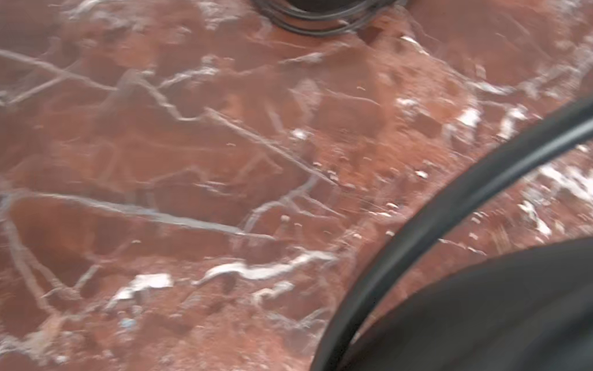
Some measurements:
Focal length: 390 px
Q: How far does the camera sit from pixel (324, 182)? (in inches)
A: Approximately 14.5 in
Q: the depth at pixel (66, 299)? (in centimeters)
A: Approximately 33.5 cm
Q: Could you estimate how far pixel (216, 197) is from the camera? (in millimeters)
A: Approximately 362 mm
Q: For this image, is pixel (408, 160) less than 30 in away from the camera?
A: Yes
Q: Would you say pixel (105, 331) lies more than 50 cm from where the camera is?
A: No
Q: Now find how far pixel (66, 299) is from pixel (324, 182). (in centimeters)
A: Approximately 24.3 cm
